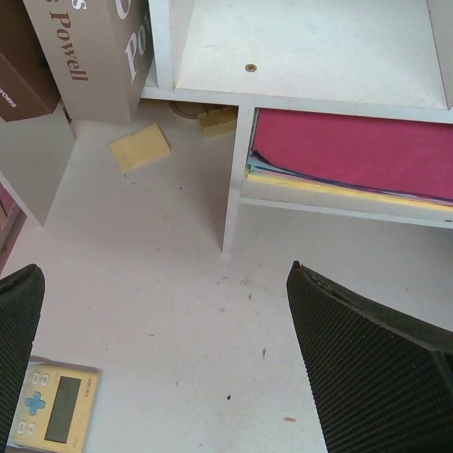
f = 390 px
Would the centre of the photo get closer to the yellow note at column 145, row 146 if the yellow note were nudged slightly rightward?
[1] no
[2] yes
2
Which image direction, left or right, takes a centred tool away from the yellow note?
[1] left
[2] right
2
